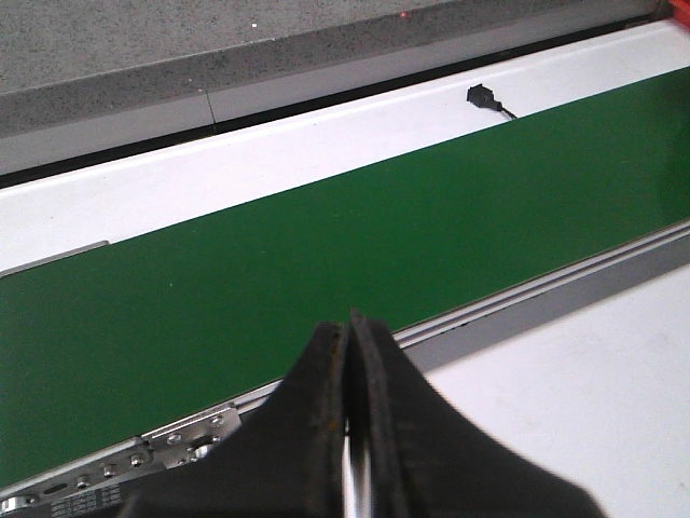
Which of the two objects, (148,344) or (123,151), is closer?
(148,344)

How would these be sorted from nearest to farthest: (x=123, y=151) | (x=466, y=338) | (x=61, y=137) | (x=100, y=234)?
1. (x=466, y=338)
2. (x=100, y=234)
3. (x=61, y=137)
4. (x=123, y=151)

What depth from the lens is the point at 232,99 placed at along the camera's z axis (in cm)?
55.7

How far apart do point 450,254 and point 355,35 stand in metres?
0.285

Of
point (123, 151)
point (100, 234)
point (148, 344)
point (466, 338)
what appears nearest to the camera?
point (148, 344)

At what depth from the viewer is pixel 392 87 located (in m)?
0.620

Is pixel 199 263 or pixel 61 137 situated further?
pixel 61 137

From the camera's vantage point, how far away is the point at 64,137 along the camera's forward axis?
0.519 metres

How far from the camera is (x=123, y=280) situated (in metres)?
0.362

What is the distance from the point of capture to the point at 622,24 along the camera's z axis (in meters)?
0.688

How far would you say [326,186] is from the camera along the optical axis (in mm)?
415

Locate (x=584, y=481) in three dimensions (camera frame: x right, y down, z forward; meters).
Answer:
(0.148, 0.153, 0.331)

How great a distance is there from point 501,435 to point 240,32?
16.72 inches

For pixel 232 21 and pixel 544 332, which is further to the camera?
pixel 232 21

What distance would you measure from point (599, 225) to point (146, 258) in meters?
0.322

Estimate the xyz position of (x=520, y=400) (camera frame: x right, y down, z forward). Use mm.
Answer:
(120, 114, 366)

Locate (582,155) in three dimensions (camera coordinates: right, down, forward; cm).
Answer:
(19.0, -6.3, 42.7)

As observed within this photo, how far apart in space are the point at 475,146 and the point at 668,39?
411 millimetres

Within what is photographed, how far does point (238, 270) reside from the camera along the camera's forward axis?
1.196ft

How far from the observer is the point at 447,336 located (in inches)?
15.76

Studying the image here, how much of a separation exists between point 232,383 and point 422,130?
356 mm

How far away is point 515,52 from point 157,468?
59.1 cm

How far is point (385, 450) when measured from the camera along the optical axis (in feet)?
0.221
